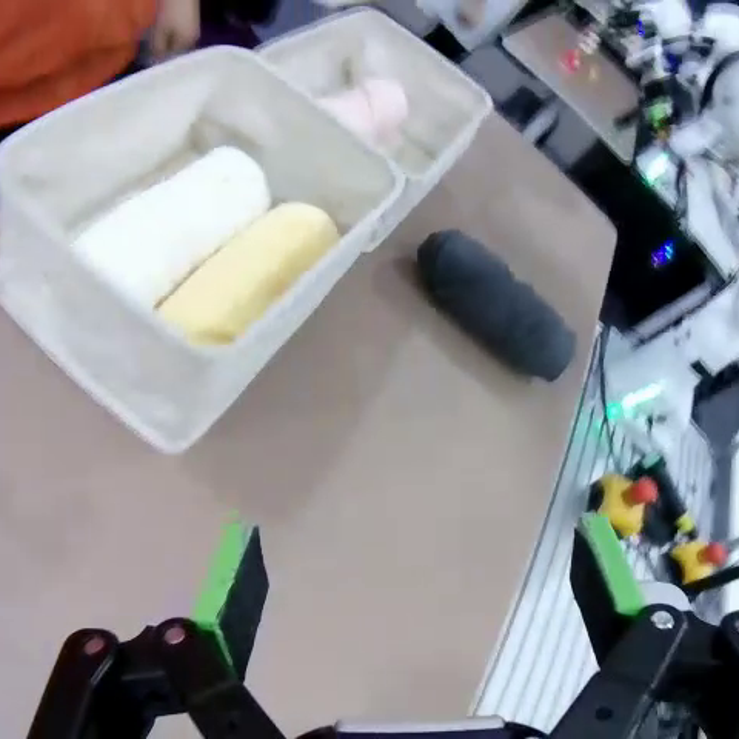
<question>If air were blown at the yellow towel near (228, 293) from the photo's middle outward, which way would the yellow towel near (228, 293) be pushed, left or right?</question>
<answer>left</answer>
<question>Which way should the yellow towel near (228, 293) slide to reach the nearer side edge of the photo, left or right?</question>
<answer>left</answer>
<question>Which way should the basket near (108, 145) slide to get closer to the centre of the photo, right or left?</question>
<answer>right</answer>
